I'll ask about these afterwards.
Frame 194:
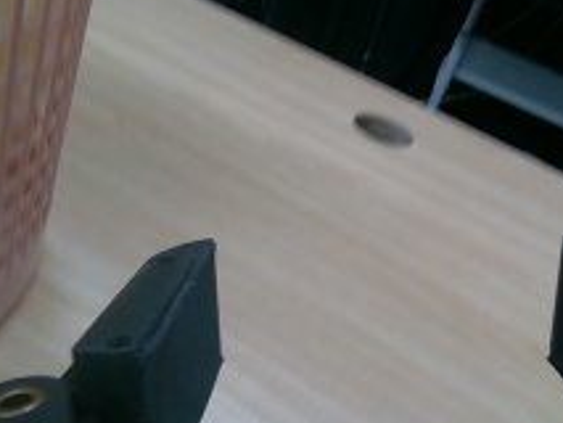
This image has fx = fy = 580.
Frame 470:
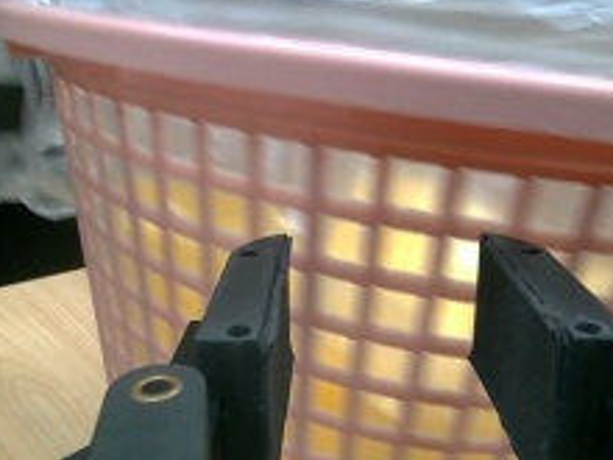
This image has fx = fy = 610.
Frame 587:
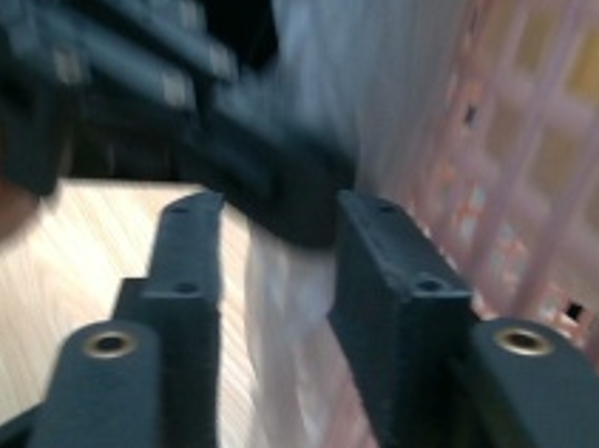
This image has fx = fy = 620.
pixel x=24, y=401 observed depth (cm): 28.6
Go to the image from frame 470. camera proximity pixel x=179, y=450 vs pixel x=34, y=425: pixel x=179, y=450
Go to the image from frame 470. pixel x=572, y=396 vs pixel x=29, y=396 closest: pixel x=572, y=396
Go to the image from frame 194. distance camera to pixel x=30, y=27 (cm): 15.3
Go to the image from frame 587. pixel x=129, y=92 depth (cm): 11.6
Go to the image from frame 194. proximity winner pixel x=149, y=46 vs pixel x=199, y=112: pixel x=199, y=112
